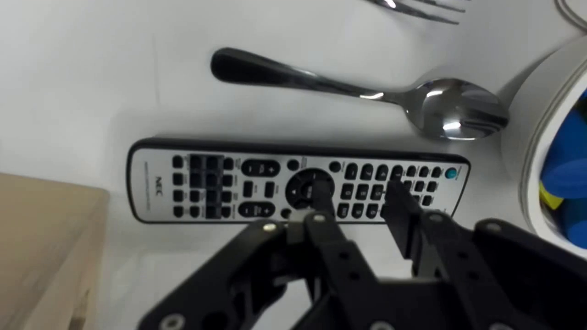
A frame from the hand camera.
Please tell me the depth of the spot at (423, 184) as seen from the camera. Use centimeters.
The camera is 21.8 cm from the spot at (423, 184).

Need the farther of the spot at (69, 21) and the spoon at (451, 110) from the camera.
It would be the spoon at (451, 110).

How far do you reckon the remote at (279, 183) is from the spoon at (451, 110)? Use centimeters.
Around 11.4 cm.

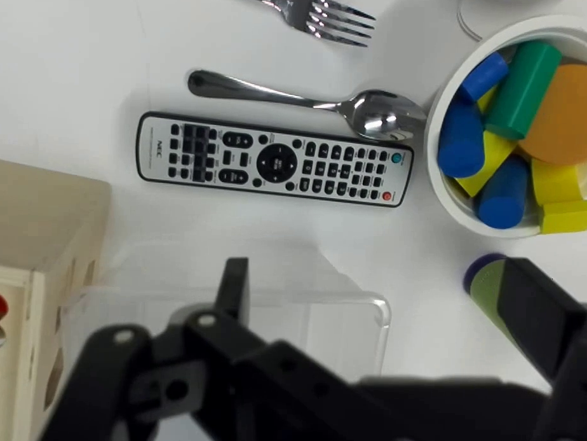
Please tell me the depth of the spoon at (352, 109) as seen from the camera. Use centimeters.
The camera is 35.2 cm from the spoon at (352, 109).

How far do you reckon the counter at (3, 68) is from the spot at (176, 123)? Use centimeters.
Around 12.0 cm.

